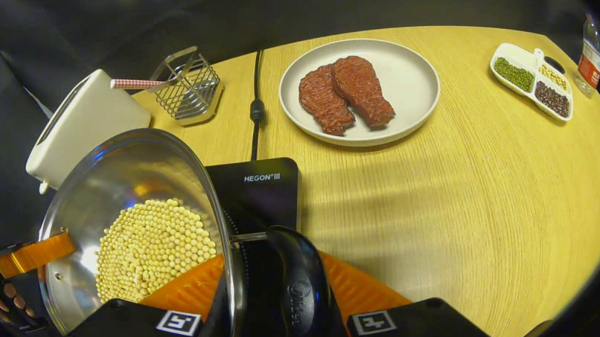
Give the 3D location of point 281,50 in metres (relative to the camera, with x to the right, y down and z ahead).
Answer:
(-0.033, -0.268, 0.423)

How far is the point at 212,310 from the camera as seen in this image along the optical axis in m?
0.074

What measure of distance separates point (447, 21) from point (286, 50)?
1.214ft

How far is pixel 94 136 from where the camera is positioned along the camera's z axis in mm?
259

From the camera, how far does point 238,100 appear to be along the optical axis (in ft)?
1.179

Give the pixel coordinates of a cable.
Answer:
(257, 104)

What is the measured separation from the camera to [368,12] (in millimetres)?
357

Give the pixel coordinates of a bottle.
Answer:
(592, 56)

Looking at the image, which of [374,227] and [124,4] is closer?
[374,227]

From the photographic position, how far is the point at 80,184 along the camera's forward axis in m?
0.176

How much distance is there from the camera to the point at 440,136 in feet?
0.780

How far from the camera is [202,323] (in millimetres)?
64

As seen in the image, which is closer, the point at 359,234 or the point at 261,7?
the point at 359,234

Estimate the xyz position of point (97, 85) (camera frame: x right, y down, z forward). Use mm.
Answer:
(-320, -146, 254)

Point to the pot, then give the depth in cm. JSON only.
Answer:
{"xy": [124, 178], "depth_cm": 19.5}

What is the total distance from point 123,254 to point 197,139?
221mm

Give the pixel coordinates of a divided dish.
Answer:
[534, 80]

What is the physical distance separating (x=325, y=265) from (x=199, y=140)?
28.8 centimetres

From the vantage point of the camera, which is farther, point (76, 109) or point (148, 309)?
point (76, 109)

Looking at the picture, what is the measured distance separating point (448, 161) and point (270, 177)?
0.613 ft

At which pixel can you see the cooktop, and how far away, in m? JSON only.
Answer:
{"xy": [258, 186], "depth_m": 0.201}

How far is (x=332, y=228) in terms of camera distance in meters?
0.221

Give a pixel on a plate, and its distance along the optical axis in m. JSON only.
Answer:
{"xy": [415, 82], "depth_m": 0.275}
